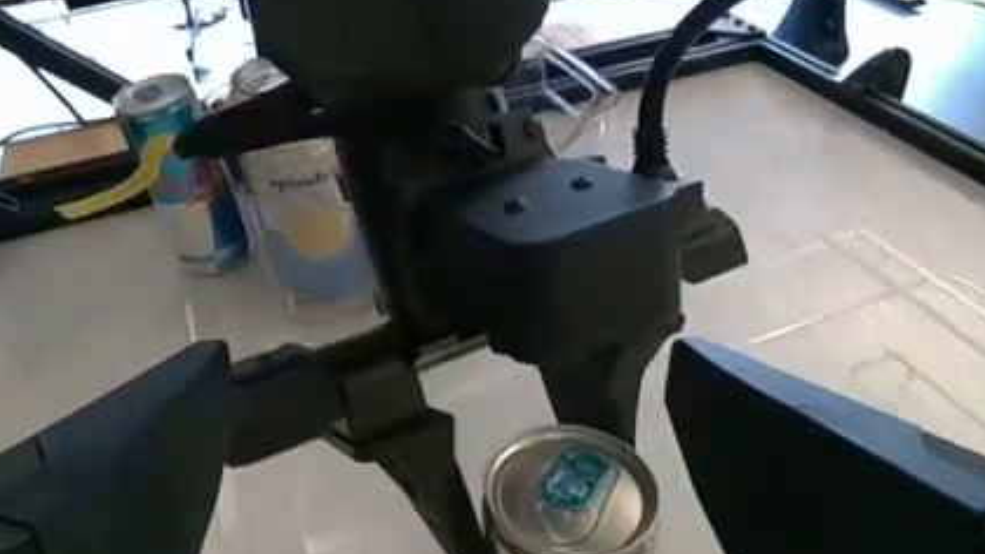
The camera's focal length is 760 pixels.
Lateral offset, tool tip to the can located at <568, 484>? 0.045 m to the right.
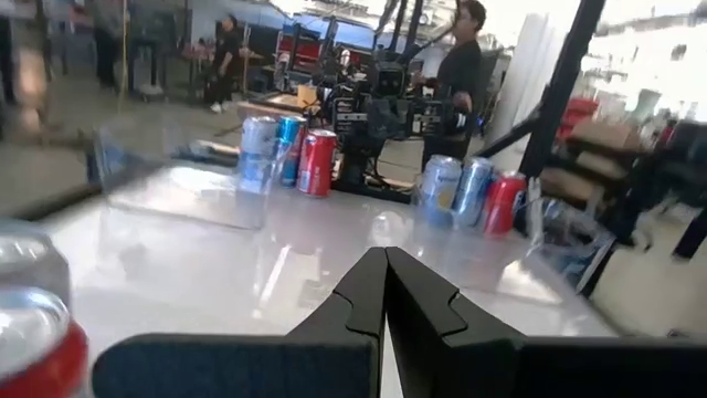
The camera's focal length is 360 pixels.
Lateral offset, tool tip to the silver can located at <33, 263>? 0.181 m to the left.
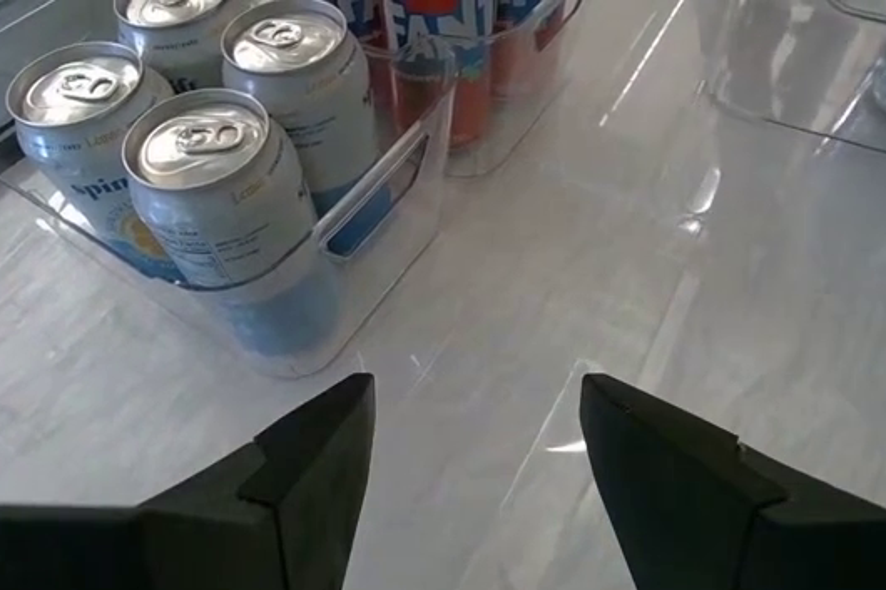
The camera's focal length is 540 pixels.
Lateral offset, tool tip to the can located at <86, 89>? 0.158 m to the left.
